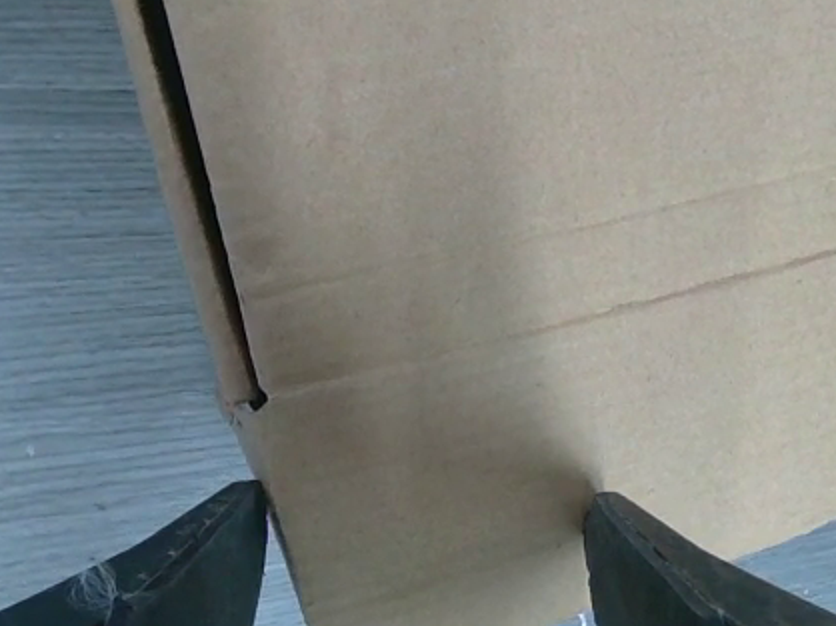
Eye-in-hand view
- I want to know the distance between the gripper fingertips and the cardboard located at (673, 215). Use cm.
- 6.9 centimeters
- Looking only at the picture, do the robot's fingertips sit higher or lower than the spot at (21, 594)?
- higher
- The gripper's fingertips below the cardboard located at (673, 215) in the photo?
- yes
